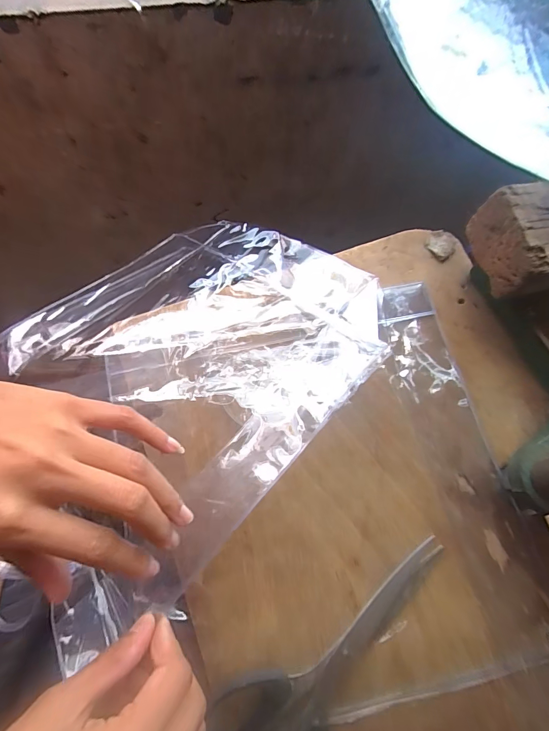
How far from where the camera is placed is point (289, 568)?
25.1 cm

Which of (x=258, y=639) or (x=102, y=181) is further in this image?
(x=102, y=181)

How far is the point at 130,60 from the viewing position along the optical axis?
1.111ft

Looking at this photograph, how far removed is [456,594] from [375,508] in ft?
0.240

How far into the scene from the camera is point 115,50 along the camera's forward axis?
33.1cm

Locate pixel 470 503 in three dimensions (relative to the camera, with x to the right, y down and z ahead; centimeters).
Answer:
(14.3, 10.1, 26.4)

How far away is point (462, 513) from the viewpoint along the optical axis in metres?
0.261

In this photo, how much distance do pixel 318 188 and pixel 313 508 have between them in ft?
1.380

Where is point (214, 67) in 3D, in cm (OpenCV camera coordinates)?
(-5.9, -29.3, 35.5)

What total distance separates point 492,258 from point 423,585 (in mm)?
238

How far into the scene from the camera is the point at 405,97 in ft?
1.295

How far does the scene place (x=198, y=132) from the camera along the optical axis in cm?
41.7

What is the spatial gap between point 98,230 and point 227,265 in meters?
0.312

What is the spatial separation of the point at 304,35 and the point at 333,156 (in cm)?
13.0

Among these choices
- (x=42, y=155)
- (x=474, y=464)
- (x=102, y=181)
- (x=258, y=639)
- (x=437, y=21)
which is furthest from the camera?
(x=102, y=181)

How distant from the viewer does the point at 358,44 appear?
1.148ft

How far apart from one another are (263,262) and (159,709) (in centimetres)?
29.2

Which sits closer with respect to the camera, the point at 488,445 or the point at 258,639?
the point at 258,639

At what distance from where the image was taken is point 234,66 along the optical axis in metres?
0.356

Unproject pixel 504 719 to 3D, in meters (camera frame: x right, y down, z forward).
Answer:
(0.142, 0.219, 0.223)

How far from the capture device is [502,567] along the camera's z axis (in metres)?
0.249

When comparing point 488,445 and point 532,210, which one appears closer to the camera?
point 532,210

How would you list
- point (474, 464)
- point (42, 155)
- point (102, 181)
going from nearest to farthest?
point (474, 464), point (42, 155), point (102, 181)
